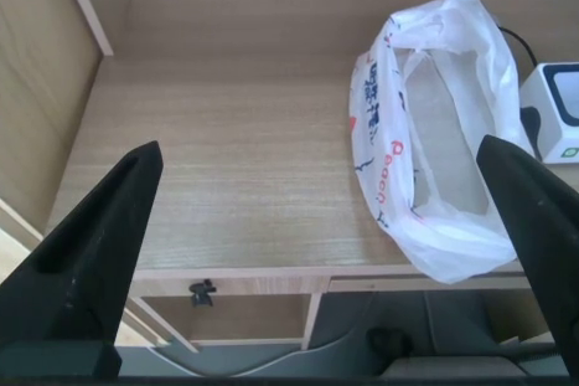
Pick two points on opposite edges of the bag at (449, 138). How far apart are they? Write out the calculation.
Actual span ≈ 18.9 cm
Edges: (352, 159), (522, 123)
Apparent span = √((522 − 352)² + (159 − 123)²) = 174 px
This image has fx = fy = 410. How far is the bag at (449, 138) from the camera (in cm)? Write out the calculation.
Distance from the camera = focal length × actual span / apparent span = 410 × 18.9 / 174 = 44.5 cm
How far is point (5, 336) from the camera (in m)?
0.068
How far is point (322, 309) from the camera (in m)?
1.108
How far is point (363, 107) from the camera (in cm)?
49.4
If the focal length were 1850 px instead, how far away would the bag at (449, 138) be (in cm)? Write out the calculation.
Distance from the camera = focal length × actual span / apparent span = 1850 × 18.9 / 174 = 200.9 cm
